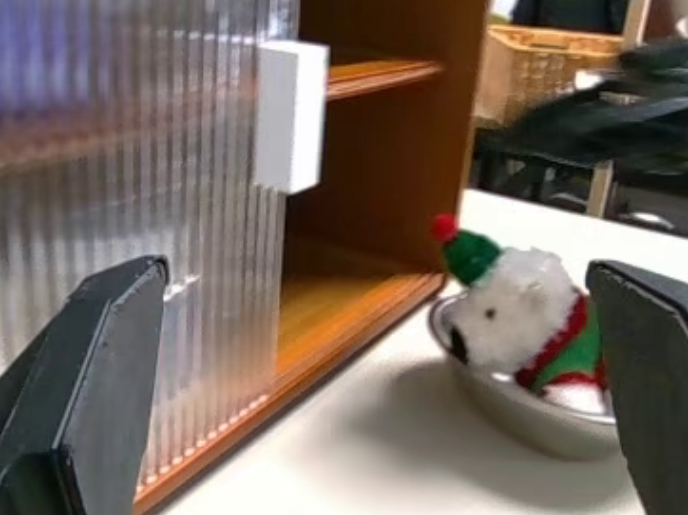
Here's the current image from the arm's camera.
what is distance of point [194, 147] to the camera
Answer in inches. about 10.7 in
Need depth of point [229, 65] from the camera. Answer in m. about 0.280 m
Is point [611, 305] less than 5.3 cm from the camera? no
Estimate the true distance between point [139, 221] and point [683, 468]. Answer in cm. about 20.9 cm
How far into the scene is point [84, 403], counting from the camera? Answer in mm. about 73 mm
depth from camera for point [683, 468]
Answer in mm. about 83 mm
